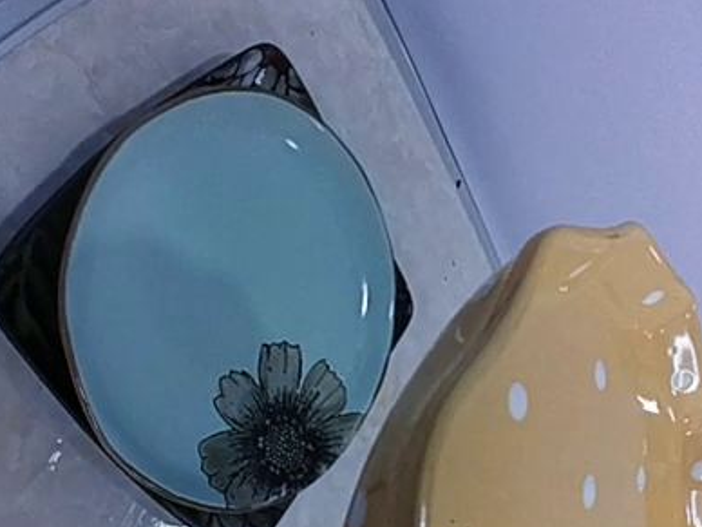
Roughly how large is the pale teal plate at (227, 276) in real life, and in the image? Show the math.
Real size ~ 18.9 cm
Edges: (227, 91), (227, 507)
Size in the image = 507 - 91 = 416 px
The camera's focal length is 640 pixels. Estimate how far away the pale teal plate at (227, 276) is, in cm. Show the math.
Depth = focal length * real size / size in the image = 640 * 18.9 / 416 = 29.1 cm
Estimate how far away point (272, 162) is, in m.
0.30
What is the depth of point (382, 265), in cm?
35.4
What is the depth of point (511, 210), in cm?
50.9
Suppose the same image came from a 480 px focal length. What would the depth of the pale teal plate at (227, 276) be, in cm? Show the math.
Depth = focal length * real size / size in the image = 480 * 18.9 / 416 = 21.8 cm
